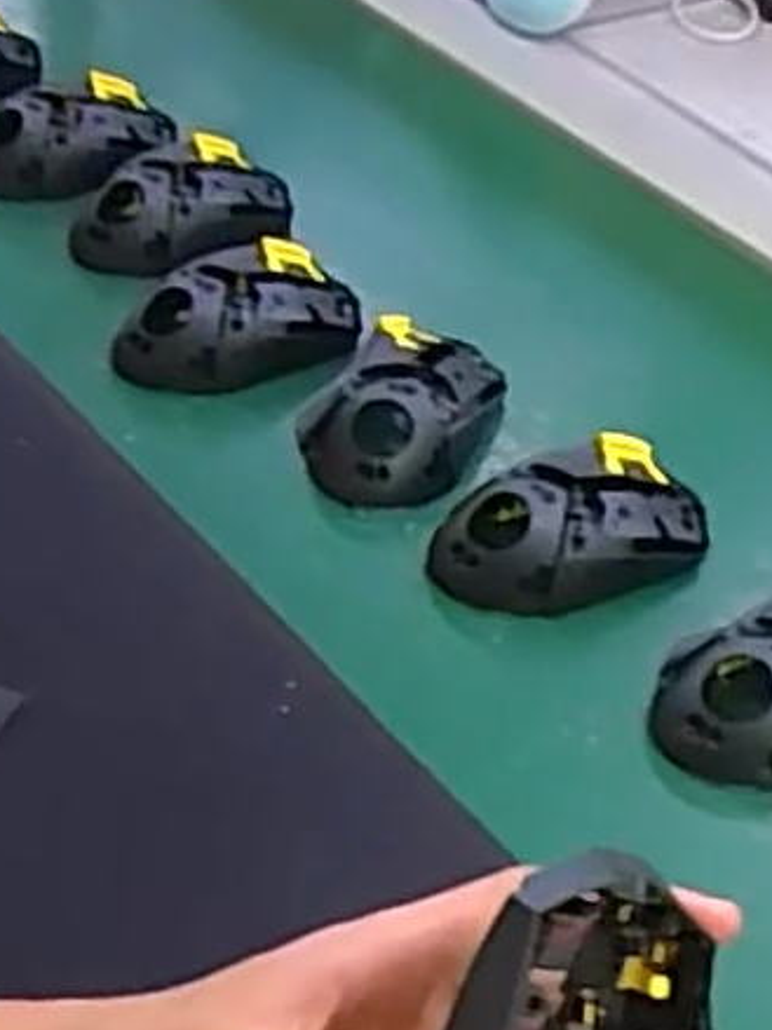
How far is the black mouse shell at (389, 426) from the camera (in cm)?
67.8
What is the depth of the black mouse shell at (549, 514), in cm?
63.2
